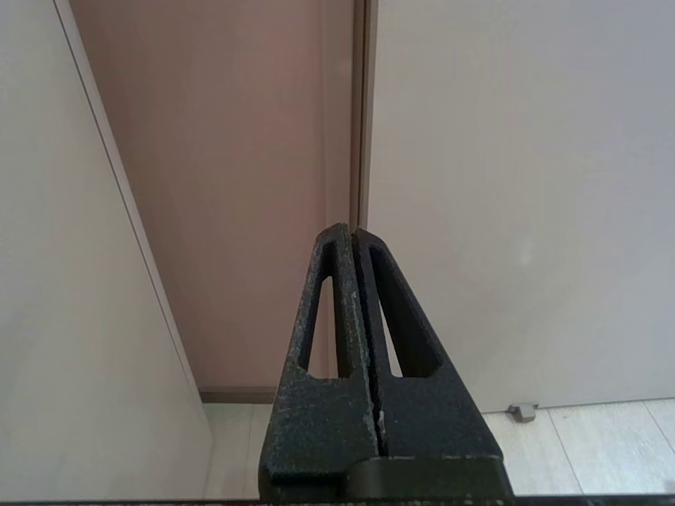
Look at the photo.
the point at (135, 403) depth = 20.4 inches.
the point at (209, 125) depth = 22.6 inches.
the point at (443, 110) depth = 19.8 inches.
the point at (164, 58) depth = 20.6 inches.
